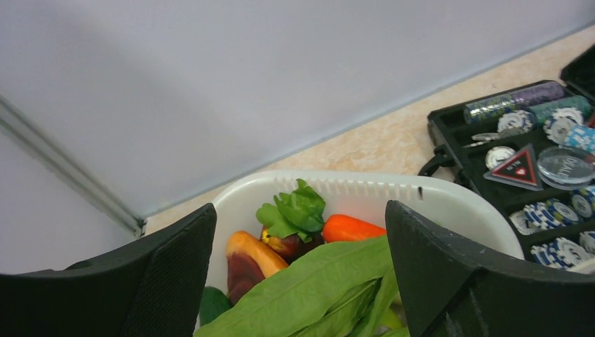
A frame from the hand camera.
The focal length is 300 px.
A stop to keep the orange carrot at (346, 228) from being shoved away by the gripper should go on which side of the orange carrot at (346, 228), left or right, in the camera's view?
Right
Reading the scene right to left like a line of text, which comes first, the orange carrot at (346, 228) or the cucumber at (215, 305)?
The orange carrot
